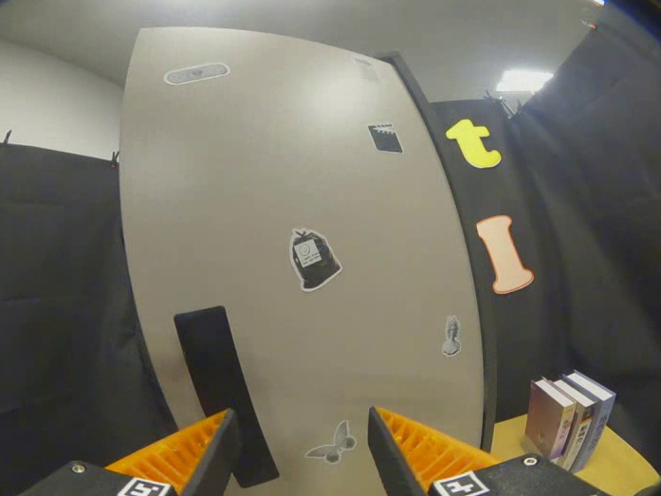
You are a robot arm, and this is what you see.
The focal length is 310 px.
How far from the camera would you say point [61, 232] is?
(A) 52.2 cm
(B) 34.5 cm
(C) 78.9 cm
(C)
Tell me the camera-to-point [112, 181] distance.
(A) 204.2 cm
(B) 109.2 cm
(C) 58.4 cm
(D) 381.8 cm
(B)
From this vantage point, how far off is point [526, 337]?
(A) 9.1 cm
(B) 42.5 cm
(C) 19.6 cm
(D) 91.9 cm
(D)
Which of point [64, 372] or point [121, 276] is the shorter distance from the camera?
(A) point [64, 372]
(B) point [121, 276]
(A)
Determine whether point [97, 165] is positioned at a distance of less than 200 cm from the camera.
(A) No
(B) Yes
(B)
